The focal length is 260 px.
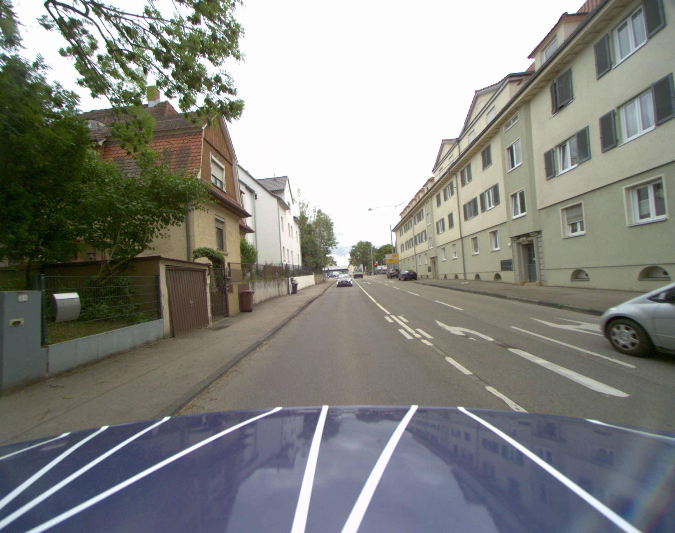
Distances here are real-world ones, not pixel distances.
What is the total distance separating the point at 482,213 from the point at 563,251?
7831 mm

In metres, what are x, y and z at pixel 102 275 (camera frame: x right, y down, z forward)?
(-5.88, 0.23, 6.33)

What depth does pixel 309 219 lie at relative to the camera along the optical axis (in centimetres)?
4590

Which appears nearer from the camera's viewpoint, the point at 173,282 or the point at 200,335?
the point at 173,282

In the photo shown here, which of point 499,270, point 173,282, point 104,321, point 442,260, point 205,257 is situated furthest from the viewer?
point 442,260

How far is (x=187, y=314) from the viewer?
7405 mm

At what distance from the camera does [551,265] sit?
13891 millimetres

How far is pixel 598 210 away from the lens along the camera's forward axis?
1126 cm

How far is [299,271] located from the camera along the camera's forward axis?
1045 inches

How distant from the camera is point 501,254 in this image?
18194mm

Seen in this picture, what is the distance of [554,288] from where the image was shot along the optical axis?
44.8 ft

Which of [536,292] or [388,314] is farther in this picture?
[536,292]

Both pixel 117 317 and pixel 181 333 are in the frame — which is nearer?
pixel 117 317

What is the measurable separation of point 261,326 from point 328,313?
10.3 feet

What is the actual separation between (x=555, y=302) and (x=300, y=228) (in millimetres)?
28967

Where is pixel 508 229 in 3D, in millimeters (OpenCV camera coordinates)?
(10811, -2308, 17343)

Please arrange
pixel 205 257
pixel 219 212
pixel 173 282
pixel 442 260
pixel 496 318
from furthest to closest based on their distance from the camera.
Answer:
1. pixel 442 260
2. pixel 219 212
3. pixel 205 257
4. pixel 496 318
5. pixel 173 282

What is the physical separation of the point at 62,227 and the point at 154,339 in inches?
120

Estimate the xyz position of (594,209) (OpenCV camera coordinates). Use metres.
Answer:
(10.57, -2.32, 11.43)

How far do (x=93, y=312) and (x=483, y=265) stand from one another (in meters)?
22.4

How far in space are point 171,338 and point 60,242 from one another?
3.13 m

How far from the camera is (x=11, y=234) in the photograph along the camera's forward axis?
13.5 feet

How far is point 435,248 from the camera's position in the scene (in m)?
30.8
